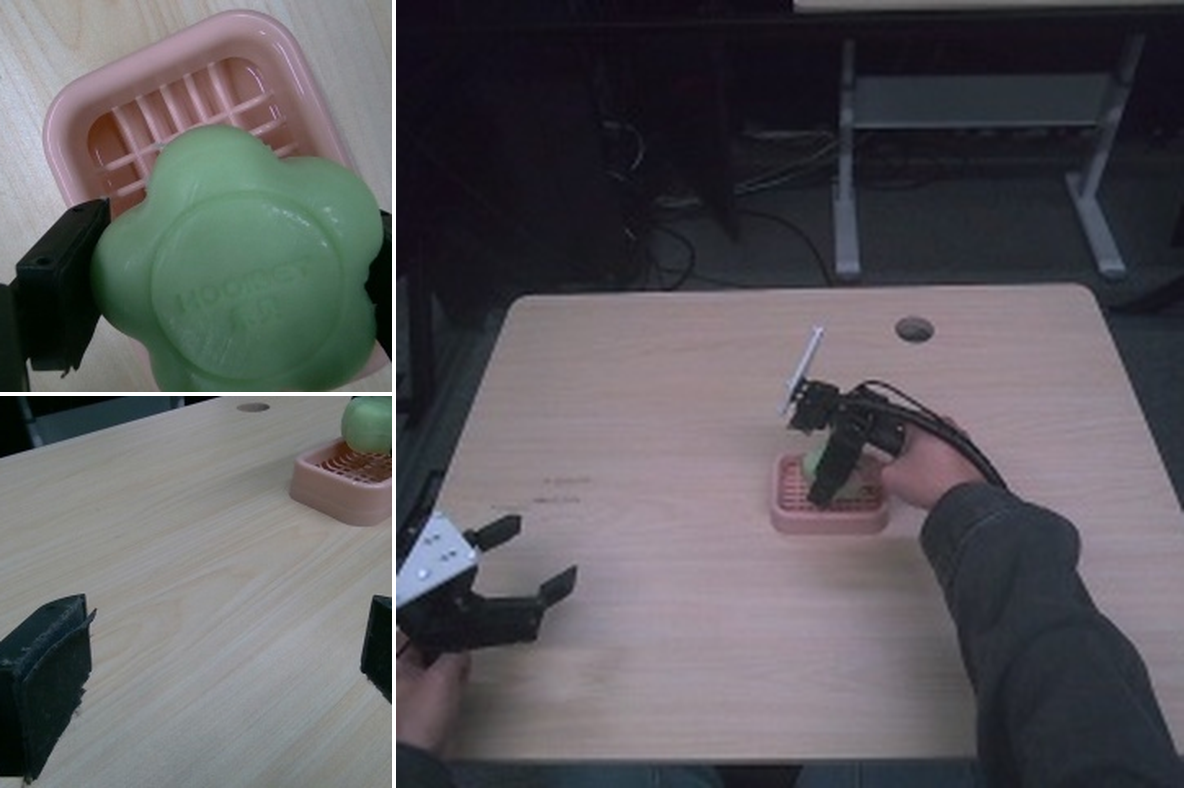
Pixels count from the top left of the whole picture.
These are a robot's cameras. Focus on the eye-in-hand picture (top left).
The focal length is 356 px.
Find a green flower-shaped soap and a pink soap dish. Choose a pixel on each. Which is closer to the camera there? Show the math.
Green flower-shaped soap: pixel (239, 270), depth ~ 6.7 cm
Pink soap dish: pixel (72, 123), depth ~ 11.0 cm
Comparison: 6.7 < 11.0
Closer to the camera: green flower-shaped soap
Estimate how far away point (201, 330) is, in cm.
6.9
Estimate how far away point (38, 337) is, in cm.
6.9
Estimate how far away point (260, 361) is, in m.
0.069
